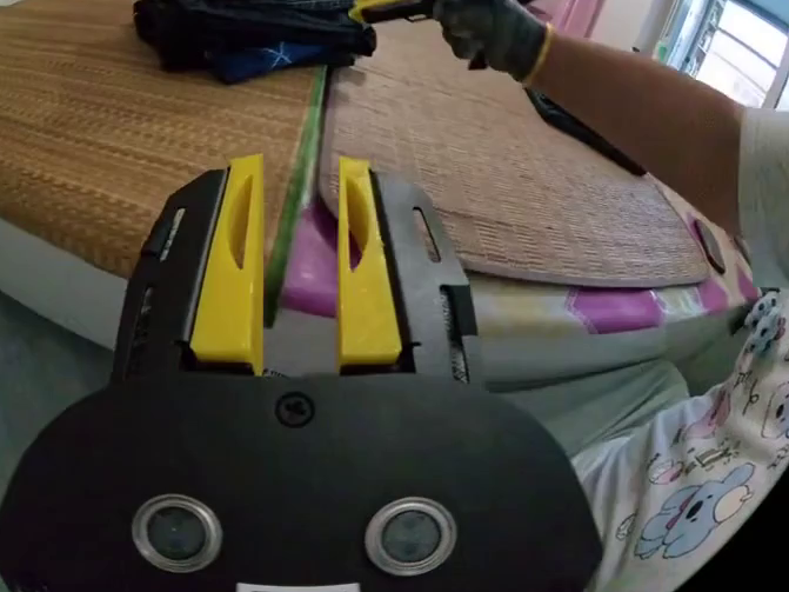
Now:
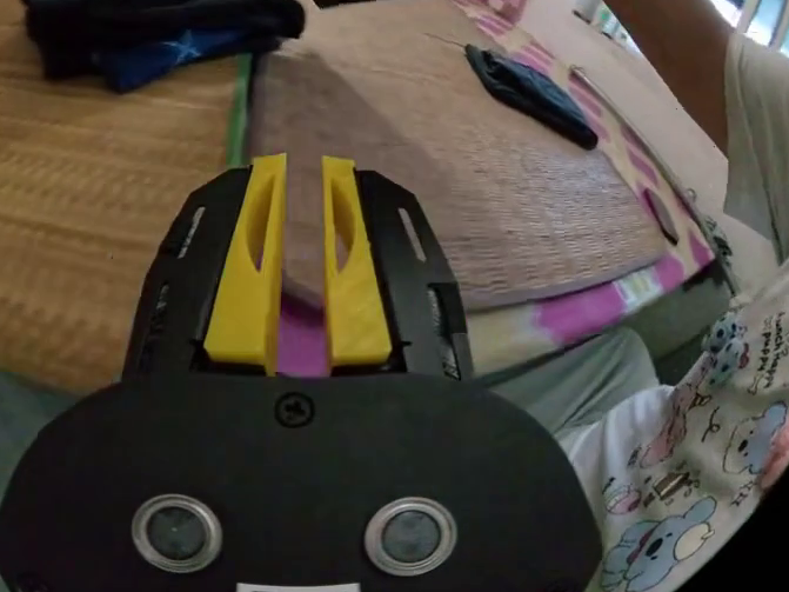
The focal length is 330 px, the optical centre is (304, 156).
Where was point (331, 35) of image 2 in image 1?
[398, 58]
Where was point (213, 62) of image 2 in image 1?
[300, 69]
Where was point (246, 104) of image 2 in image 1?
[322, 101]
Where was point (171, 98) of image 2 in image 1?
[263, 90]
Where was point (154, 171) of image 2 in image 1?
[249, 136]
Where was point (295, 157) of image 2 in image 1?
[358, 149]
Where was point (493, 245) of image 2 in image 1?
[531, 234]
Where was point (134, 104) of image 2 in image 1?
[233, 91]
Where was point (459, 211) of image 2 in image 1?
[502, 203]
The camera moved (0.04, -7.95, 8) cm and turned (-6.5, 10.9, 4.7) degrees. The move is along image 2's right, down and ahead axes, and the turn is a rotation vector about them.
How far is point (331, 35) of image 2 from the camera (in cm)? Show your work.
In image 1: (398, 58)
Lens distortion: small
Corrected for the turn = (398, 58) rotated by (6.5, -10.9, -4.7) degrees = (326, 15)
Shift in y = 15 − 35 = -20 px
Pixels from centre = 15 − 156 = -141 px
Depth = (focal length × move down − pixels from centre × move ahead) / shift = (330 × (-7.95) − (-141) × 8) / (-20) = (-2623.5 − (-1128)) / (-20) = -1495.5 / (-20) = 74.8 cm
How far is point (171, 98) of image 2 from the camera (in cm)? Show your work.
In image 1: (263, 90)
Lens distortion: too large to triangulate
Depth ≈ 41.8 cm
